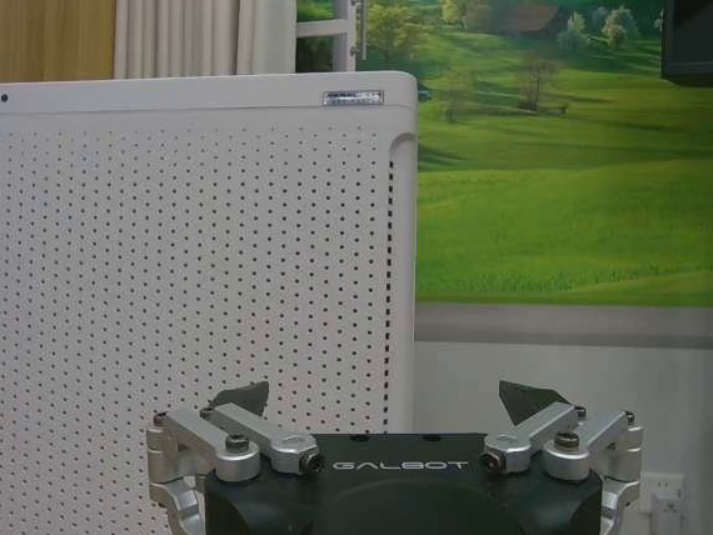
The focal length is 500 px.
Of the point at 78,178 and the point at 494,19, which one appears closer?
the point at 78,178

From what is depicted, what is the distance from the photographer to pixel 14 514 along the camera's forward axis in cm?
60.5

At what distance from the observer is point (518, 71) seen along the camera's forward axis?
105.7cm

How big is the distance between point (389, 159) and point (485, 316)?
0.593 meters

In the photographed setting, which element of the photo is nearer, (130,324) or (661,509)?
(130,324)

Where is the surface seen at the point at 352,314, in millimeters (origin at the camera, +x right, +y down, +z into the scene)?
(-5, 53, 557)

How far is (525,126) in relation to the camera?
1052mm

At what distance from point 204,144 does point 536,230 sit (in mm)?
725

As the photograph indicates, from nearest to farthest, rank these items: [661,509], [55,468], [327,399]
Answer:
[327,399]
[55,468]
[661,509]

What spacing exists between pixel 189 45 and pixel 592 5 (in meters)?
0.844

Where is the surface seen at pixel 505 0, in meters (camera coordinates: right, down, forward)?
(0.322, -0.576, 1.065)

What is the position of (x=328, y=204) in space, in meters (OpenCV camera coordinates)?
(-0.033, -0.072, 0.566)

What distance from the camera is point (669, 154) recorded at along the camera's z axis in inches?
39.63

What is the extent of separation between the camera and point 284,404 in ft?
1.848

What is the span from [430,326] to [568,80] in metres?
0.599

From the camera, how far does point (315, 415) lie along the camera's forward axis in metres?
0.559

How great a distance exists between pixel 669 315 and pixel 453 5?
31.63 inches

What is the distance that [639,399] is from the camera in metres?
1.003

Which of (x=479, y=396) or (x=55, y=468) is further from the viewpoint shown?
(x=479, y=396)

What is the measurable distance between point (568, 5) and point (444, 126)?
14.16 inches

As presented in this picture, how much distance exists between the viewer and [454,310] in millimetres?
1065

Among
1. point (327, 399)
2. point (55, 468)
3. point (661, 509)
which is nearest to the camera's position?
point (327, 399)

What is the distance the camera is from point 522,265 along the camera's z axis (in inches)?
41.18
